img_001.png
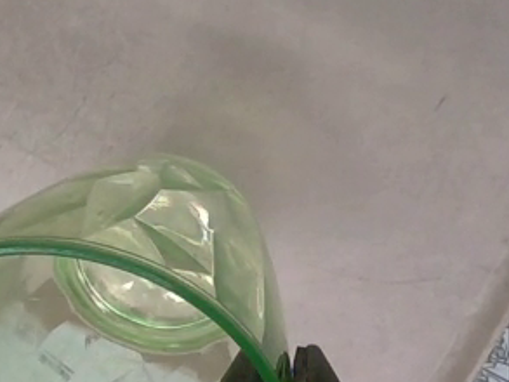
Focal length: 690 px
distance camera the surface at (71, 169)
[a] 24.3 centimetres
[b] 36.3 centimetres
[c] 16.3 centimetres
a

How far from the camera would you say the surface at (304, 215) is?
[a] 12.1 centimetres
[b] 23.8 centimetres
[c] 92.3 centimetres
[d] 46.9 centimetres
b

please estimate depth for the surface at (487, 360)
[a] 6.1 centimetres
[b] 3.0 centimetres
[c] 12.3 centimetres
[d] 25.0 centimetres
d

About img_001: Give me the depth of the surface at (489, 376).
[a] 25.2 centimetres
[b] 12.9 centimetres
a

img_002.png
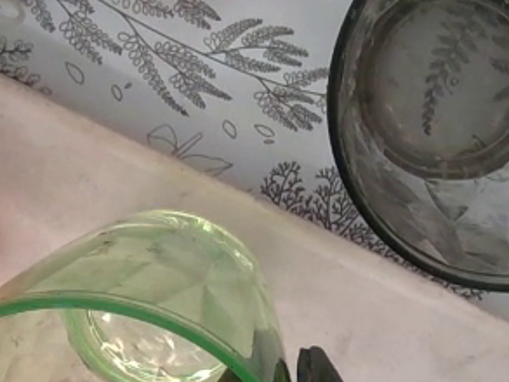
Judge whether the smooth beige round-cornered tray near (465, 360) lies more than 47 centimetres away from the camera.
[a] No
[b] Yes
a

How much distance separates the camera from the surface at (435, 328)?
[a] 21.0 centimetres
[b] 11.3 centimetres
a

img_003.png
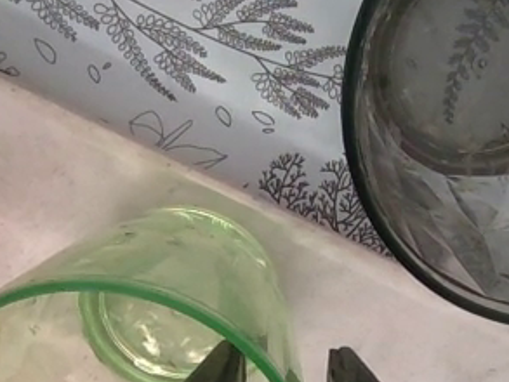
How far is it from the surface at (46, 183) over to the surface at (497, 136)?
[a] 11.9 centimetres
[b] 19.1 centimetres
a

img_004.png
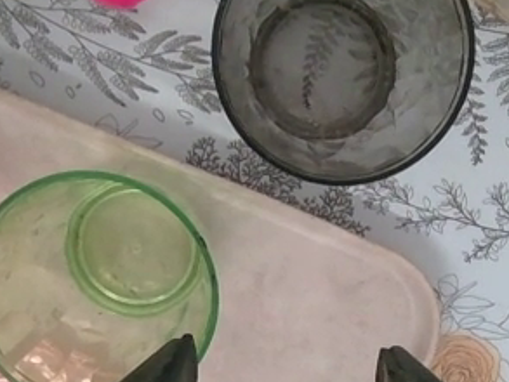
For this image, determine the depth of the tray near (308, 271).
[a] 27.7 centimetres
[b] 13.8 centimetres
a

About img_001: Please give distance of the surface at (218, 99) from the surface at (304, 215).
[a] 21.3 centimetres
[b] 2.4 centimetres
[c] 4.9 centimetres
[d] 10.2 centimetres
c

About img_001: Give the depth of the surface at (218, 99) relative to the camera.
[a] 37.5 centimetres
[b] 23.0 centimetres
b

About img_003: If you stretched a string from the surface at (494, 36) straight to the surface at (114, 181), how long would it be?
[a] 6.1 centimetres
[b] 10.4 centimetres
b

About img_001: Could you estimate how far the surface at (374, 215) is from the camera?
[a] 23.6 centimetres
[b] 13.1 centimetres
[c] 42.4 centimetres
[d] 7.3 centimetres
a

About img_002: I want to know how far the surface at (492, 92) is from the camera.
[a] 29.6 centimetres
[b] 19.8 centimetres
b

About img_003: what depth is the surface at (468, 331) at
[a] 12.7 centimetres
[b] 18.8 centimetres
b

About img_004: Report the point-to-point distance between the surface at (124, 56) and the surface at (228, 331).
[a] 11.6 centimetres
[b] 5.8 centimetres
a

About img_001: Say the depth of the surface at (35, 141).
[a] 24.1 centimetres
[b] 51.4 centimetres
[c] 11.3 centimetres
a

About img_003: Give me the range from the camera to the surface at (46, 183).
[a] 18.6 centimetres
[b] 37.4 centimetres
a

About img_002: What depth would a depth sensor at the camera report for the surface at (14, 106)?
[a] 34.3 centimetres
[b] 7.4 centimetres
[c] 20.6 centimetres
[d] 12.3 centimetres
c

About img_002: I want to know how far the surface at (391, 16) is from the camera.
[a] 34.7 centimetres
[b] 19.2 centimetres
b

